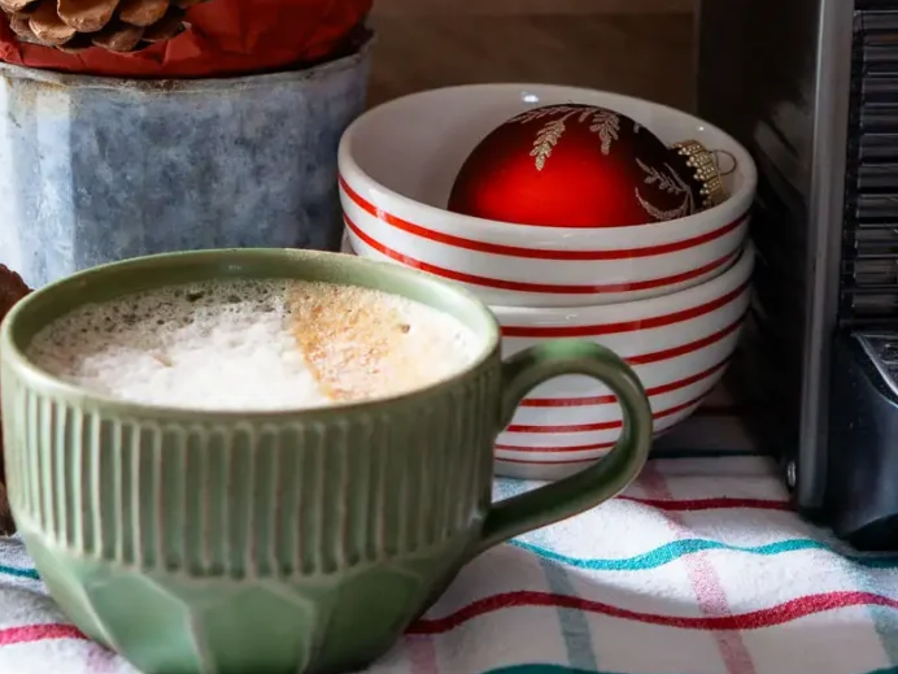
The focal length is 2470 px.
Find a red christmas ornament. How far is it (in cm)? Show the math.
Position in the image: (583, 172)
Edges: (461, 172), (718, 174)
Size in the image = sqrt((718 - 461)**2 + (174 - 172)**2) = 257 px
True size ~ 7.3 cm
Depth = focal length * true size / size in the image = 2470 * 7.3 / 257 = 70.2 cm
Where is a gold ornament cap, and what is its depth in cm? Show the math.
Position in the image: (703, 172)
Edges: (688, 142), (719, 205)
Size in the image = sqrt((719 - 688)**2 + (205 - 142)**2) = 70 px
True size ~ 2.0 cm
Depth = focal length * true size / size in the image = 2470 * 2.0 / 70 = 70.6 cm
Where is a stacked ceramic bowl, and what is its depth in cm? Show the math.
Position in the image: (561, 268)
Edges: (351, 127), (720, 369)
Size in the image = sqrt((720 - 351)**2 + (369 - 127)**2) = 441 px
True size ~ 12.2 cm
Depth = focal length * true size / size in the image = 2470 * 12.2 / 441 = 68.3 cm
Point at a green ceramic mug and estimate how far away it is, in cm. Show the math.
Position in the image: (275, 488)
Edges: (16, 514), (649, 442)
Size in the image = sqrt((649 - 16)**2 + (514 - 442)**2) = 637 px
True size ~ 14.9 cm
Depth = focal length * true size / size in the image = 2470 * 14.9 / 637 = 57.8 cm
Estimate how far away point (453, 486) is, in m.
0.587
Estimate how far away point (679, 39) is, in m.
0.855
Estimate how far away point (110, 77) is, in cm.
70.5
